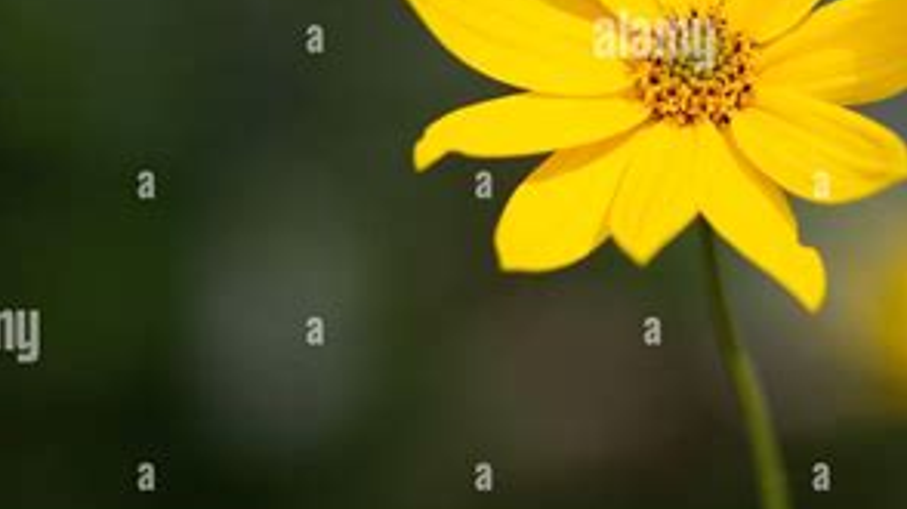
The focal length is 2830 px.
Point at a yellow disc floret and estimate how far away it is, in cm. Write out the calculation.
Location: (695, 69)
Edge pixels: (637, 94), (754, 47)
Size in the image = sqrt((754 - 637)^2 + (94 - 47)^2) = 126 px
Physical size: about 1.4 cm
Distance = focal length * physical size / size in the image = 2830 * 1.4 / 126 = 31.4 cm
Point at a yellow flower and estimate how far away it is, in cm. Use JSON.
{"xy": [686, 23], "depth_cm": 31.8}
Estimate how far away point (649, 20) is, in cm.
31.8
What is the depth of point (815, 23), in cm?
30.9
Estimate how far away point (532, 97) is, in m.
0.304
